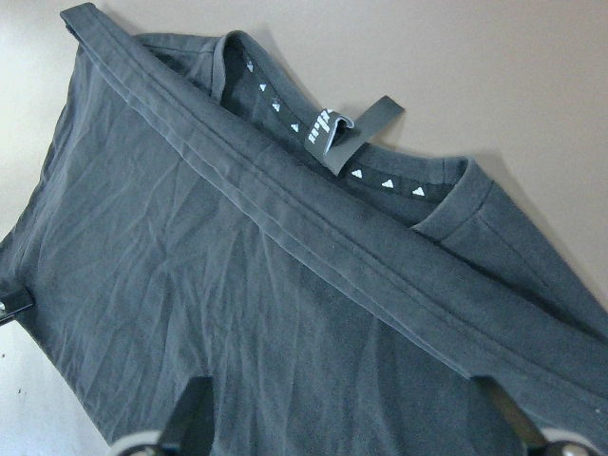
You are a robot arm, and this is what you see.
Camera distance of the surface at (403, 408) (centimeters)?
24.5
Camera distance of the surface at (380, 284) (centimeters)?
25.5
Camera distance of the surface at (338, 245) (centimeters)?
27.0
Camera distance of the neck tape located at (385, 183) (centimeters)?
26.7
